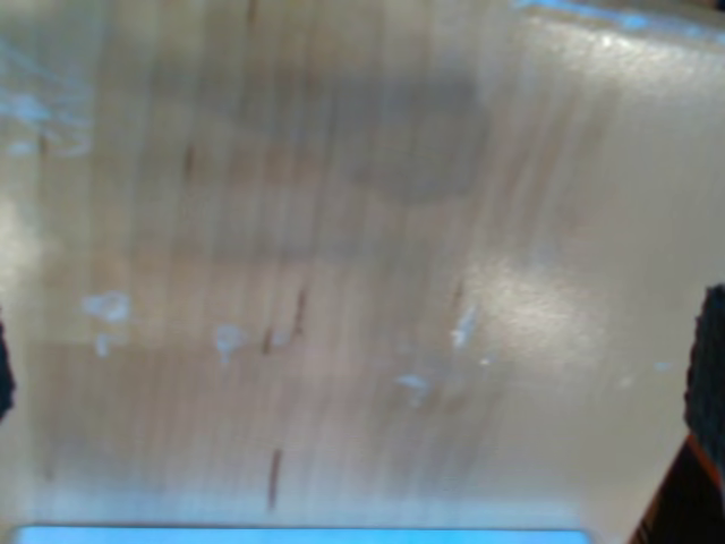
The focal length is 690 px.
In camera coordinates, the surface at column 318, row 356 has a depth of 195 millimetres.
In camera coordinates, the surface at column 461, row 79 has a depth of 164 millimetres.
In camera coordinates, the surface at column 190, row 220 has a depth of 170 millimetres.
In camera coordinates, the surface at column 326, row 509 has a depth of 224 millimetres.
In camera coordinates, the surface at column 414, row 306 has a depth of 192 millimetres.
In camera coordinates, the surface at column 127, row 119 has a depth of 156 millimetres.
